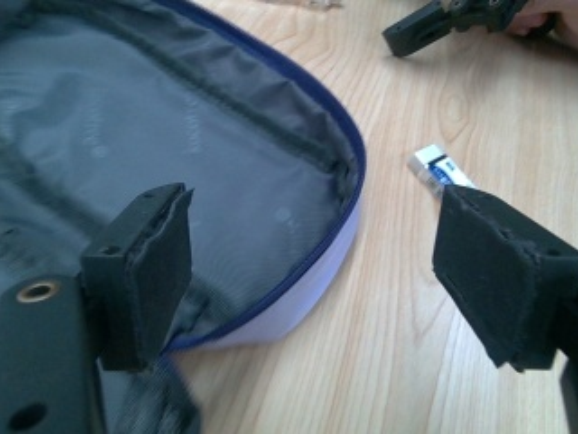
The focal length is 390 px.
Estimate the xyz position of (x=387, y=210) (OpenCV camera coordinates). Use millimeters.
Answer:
(53, -3, 209)

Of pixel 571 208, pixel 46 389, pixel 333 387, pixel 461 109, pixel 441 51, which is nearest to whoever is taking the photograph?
pixel 46 389

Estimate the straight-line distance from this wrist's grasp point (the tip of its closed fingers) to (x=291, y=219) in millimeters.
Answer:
73

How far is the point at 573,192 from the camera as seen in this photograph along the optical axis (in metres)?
0.240

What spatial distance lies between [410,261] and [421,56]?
16.6 centimetres

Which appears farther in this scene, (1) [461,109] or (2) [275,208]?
(1) [461,109]

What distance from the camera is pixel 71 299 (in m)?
0.070

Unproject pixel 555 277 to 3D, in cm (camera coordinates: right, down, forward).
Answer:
(5.0, 1.1, 7.2)

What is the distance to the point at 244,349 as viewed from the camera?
0.163 meters

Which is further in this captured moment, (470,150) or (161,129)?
(470,150)

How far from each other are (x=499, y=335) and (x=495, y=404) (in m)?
0.111

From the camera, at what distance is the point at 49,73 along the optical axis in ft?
0.673

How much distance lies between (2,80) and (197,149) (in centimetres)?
10.6

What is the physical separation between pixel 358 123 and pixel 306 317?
12.4 centimetres

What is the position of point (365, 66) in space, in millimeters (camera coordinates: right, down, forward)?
(52, -103, 267)

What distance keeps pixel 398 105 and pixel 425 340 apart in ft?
0.487

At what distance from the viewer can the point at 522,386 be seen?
0.573ft

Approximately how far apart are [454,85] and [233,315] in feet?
0.726

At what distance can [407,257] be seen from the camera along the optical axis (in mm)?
197

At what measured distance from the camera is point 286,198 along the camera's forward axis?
190mm

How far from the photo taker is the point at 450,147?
241mm

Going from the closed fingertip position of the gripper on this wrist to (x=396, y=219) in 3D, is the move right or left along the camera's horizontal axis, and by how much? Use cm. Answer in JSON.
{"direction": "right", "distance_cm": 4.7}

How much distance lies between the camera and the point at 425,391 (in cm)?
16.6

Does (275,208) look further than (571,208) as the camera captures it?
No

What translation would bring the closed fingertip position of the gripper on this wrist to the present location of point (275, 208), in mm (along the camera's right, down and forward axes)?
(-16, -6, 75)

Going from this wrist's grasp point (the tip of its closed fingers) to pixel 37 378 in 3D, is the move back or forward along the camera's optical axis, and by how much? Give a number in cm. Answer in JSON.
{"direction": "back", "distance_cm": 5.8}

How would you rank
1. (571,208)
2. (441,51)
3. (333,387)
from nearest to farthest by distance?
1. (333,387)
2. (571,208)
3. (441,51)
